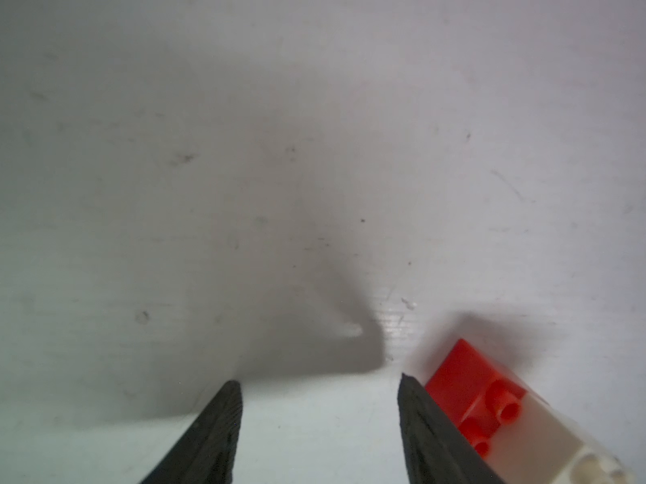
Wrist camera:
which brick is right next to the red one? the white brick
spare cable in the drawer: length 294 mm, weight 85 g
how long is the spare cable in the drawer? The spare cable is 294 mm long.
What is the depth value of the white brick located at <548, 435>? 8.6 centimetres
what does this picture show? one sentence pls A wrist camera view of a scuffed pale surface with two dark gripper fingers at the bottom edge and red and white toy bricks in the lower right corner.
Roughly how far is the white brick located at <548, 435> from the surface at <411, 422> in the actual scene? 4.5 centimetres
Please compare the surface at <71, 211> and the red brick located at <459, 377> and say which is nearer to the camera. the surface at <71, 211>
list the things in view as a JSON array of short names ["red brick", "white brick", "gripper fingers", "white scuffed surface"]
